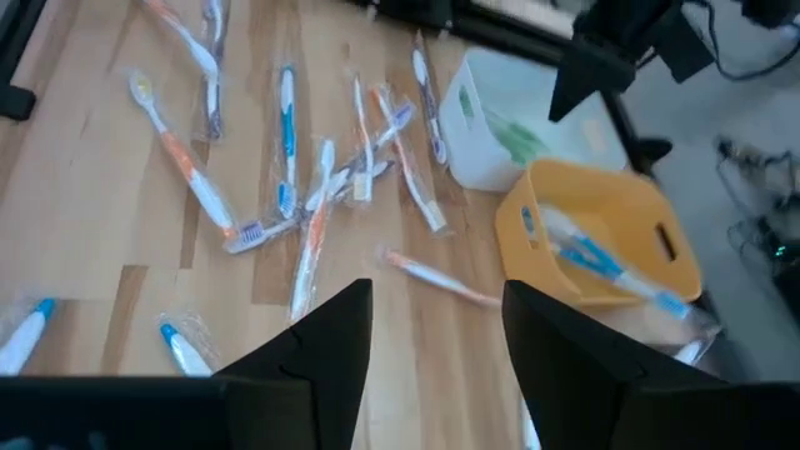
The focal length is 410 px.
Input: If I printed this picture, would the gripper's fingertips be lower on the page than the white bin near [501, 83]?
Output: Yes
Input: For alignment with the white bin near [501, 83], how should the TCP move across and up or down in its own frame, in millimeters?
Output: Right 112 millimeters, then up 46 millimeters
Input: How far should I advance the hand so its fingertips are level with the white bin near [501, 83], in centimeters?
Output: 42.6 centimeters
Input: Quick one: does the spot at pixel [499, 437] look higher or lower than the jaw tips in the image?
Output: Lower
